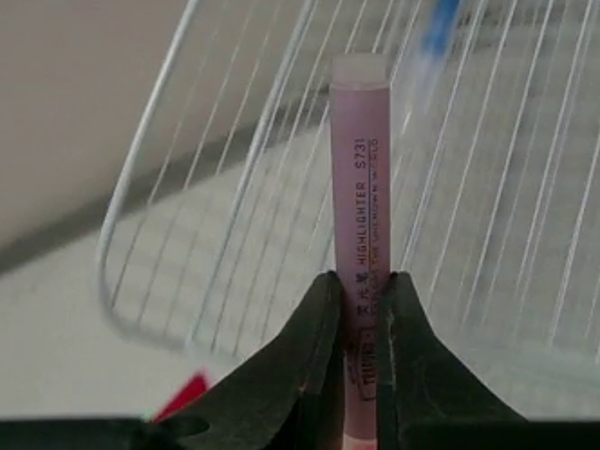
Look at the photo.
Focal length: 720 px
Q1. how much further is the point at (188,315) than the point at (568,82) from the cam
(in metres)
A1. about 0.147 meters

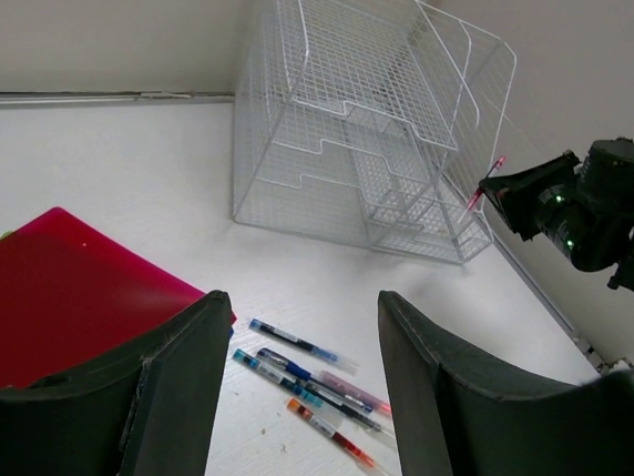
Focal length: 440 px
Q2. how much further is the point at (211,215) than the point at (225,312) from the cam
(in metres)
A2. about 0.434 meters

